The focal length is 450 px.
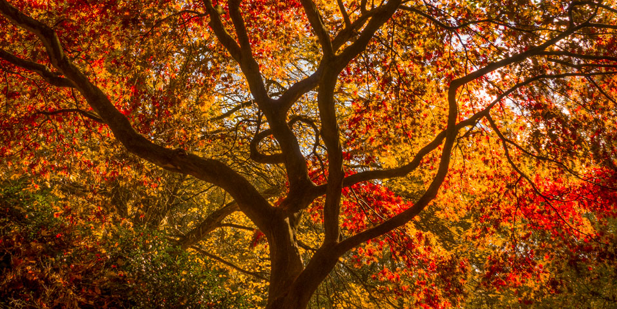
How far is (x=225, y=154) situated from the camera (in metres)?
9.63

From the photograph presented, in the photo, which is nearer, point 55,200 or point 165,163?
point 165,163

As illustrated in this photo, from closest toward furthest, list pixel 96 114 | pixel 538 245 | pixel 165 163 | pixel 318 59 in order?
1. pixel 165 163
2. pixel 96 114
3. pixel 538 245
4. pixel 318 59

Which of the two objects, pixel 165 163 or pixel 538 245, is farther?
pixel 538 245

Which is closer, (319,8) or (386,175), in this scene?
(386,175)

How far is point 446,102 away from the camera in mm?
8340

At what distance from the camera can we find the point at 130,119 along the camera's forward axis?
783cm

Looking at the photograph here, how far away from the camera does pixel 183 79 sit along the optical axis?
8508 mm

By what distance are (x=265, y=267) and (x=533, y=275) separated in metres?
7.66

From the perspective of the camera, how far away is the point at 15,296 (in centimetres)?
704

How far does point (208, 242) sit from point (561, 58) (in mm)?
9924

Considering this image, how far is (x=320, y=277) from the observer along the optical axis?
17.3ft

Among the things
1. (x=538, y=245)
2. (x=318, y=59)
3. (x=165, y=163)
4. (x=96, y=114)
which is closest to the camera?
(x=165, y=163)

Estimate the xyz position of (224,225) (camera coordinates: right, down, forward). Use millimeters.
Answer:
(-2093, 1760, 11020)

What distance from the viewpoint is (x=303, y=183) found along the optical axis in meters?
5.97

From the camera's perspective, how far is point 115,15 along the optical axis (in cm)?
710

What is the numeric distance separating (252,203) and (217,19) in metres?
2.68

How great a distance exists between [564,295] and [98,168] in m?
12.6

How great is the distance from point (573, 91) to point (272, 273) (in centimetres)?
546

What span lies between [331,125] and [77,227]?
550cm

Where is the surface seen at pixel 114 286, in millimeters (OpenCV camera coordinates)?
(-3372, 2287, 7599)

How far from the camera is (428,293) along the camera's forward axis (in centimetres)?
800

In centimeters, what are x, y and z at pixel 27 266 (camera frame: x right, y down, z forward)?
(-463, 184, 715)
